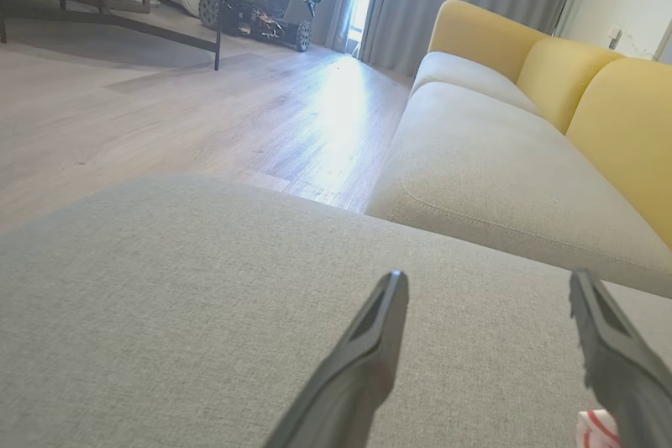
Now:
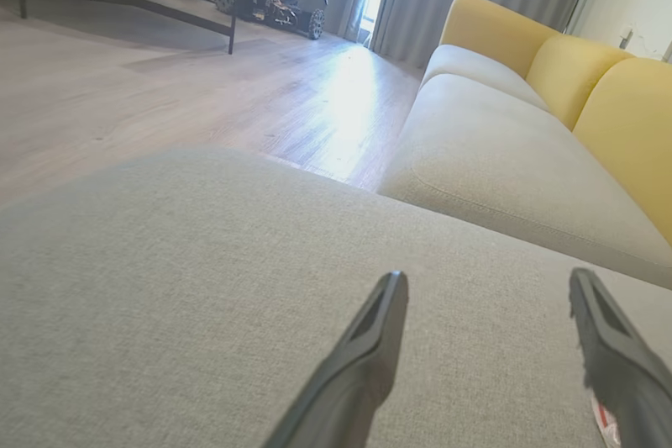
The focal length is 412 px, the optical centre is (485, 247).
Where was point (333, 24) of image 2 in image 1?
[321, 36]
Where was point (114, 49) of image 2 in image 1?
[97, 70]
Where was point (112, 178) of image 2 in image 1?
[74, 216]
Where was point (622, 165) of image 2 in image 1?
[617, 168]
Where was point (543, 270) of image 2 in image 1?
[541, 290]
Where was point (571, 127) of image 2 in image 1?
[564, 131]
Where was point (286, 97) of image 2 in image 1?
[274, 112]
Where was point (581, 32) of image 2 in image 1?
[570, 34]
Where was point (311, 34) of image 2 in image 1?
[298, 47]
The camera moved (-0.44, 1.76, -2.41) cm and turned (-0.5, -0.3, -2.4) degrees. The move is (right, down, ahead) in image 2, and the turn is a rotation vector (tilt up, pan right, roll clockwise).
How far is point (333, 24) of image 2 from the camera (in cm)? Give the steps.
Match in image 1: (321, 36)
Lens distortion: small
Corrected for the turn = (321, 36) rotated by (0.5, 0.3, 2.4) degrees = (332, 25)
Shift in x = 332 - 333 = -1 px, too small to triangulate
Depth ~ 329.3 cm
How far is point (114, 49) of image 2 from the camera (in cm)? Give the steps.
Match in image 1: (97, 70)
Lens distortion: too large to triangulate
Depth ~ 144.4 cm
